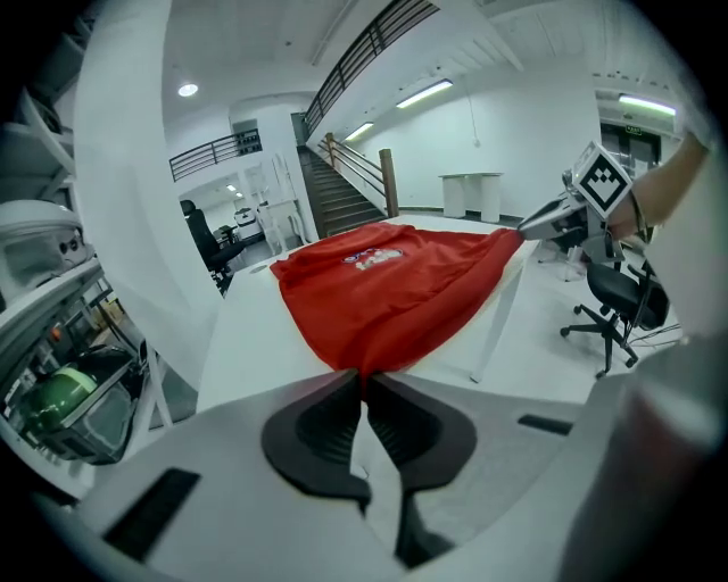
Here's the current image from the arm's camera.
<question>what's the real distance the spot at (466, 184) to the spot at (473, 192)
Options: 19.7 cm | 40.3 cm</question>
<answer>19.7 cm</answer>
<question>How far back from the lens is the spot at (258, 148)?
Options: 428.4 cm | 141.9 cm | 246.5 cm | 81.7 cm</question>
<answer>428.4 cm</answer>
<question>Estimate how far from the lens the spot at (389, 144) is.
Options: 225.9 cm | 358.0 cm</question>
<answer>358.0 cm</answer>
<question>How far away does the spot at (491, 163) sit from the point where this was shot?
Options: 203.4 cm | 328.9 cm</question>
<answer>203.4 cm</answer>
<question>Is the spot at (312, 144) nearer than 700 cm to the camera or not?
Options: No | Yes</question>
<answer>Yes</answer>
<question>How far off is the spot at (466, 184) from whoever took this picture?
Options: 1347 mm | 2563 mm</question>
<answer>2563 mm</answer>
